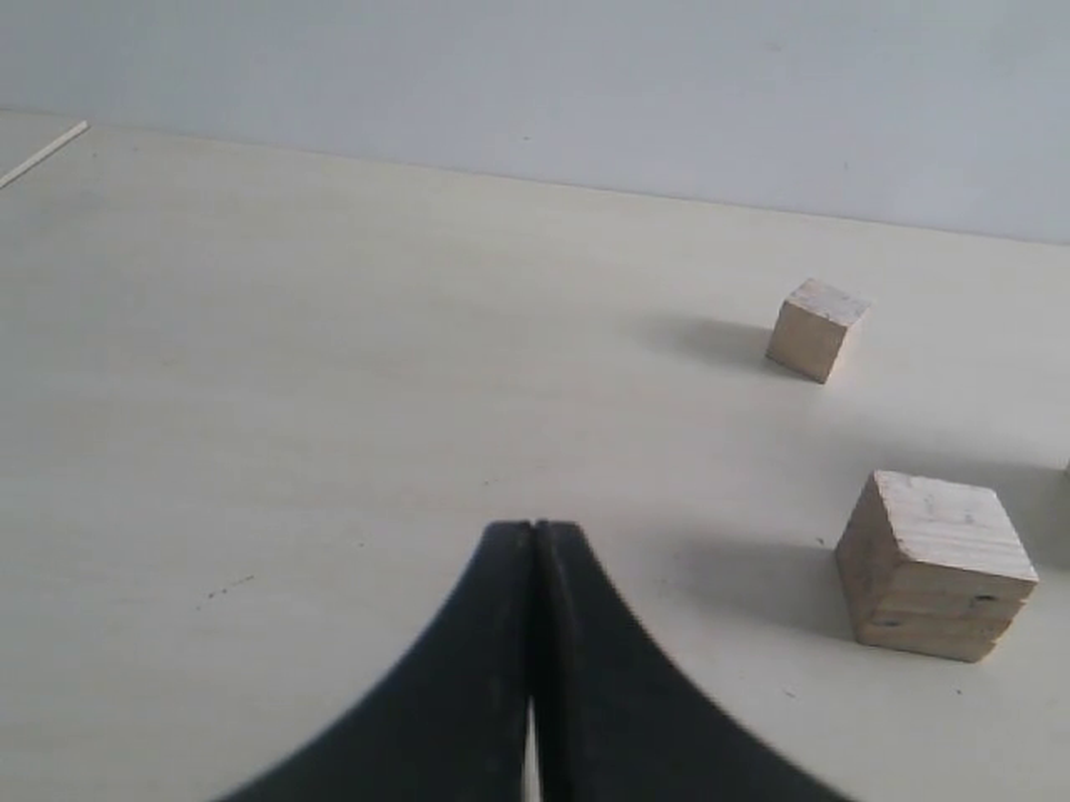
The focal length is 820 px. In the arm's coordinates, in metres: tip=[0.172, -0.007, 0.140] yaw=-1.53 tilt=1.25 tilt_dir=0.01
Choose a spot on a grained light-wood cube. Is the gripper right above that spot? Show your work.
Grained light-wood cube: pixel (938, 575)
Where the gripper would land: below the image
Error right in the image ≈ 0.161 m
Error up in the image ≈ 0.115 m
Image right, in the arm's axes = (cos(yaw), sin(yaw)) = (cos(-1.53), sin(-1.53)) = (0.041, -0.999)
Image up, in the arm's axes = (-sin(yaw), cos(yaw)) = (0.999, 0.041)
Move = error right * image right + error up * image up = 0.161 * (0.041, -0.999) + 0.115 * (0.999, 0.041) = (0.121, -0.156) m
Goal = tip + move = (0.172, -0.007) + (0.121, -0.156) = (0.293, -0.163) m
Distance to move = sqrt(0.121^2 + (-0.156)^2) = 0.197 m
Lined up (within 0.02 m)? 0.197 >= 0.02, so no
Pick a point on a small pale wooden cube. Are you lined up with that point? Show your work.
Small pale wooden cube: pixel (820, 316)
Where the gripper would land: below the image
Error right in the image ≈ 0.174 m
Error up in the image ≈ 0.301 m
Image right, in the arm's axes = (cos(yaw), sin(yaw)) = (cos(-1.53), sin(-1.53)) = (0.041, -0.999)
Image up, in the arm's axes = (-sin(yaw), cos(yaw)) = (0.999, 0.041)
Move = error right * image right + error up * image up = 0.174 * (0.041, -0.999) + 0.301 * (0.999, 0.041) = (0.308, -0.161) m
Goal = tip + move = (0.172, -0.007) + (0.308, -0.161) = (0.480, -0.168) m
Distance to move = sqrt(0.308^2 + (-0.161)^2) = 0.348 m
Lined up (within 0.02 m)? 0.348 >= 0.02, so no
